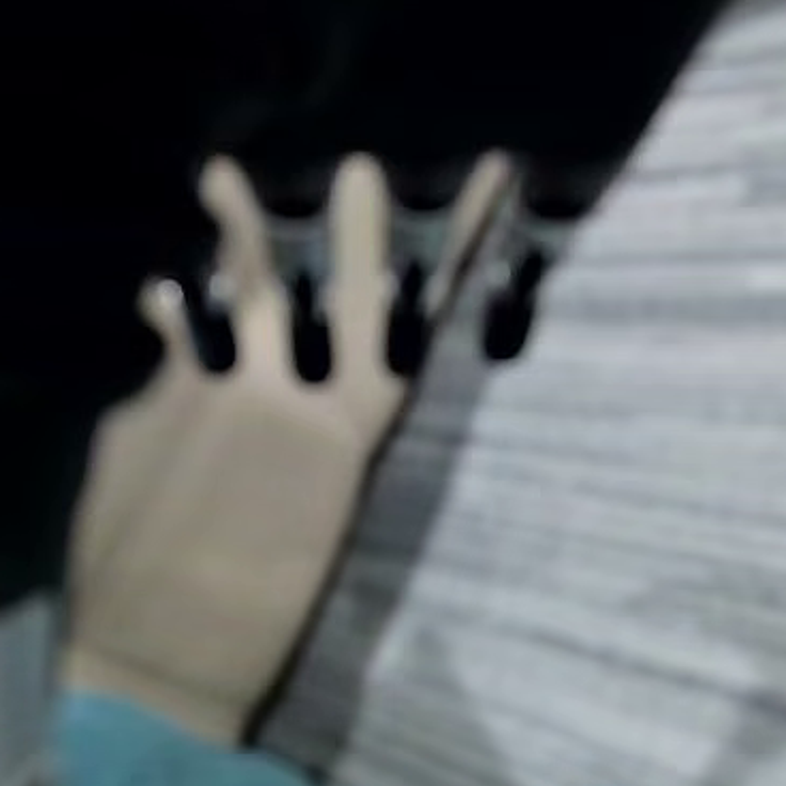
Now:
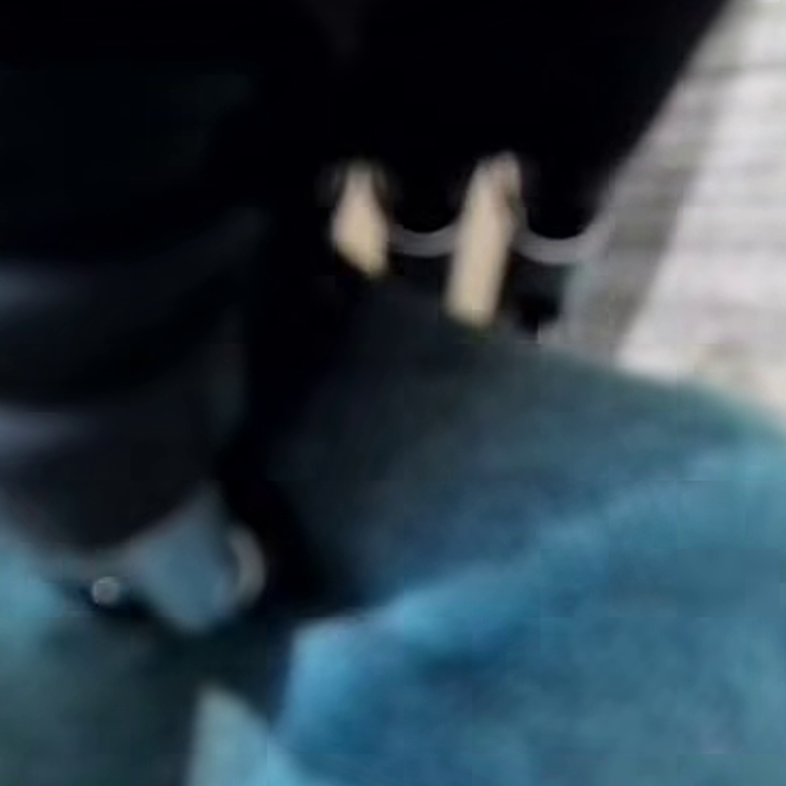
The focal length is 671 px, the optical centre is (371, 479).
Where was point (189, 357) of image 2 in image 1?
on the gripper
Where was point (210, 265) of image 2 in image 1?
on the gripper
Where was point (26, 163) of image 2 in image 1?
on the gripper
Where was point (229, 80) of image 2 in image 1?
on the gripper
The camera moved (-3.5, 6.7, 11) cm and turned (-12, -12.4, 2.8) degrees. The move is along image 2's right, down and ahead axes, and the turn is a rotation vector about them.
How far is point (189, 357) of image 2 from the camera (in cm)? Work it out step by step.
Match in image 1: it moves with the camera, so can't triangulate
Depth ≈ 6.9 cm
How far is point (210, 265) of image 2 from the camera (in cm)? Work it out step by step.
Match in image 1: it moves with the camera, so can't triangulate
Depth ≈ 6.2 cm
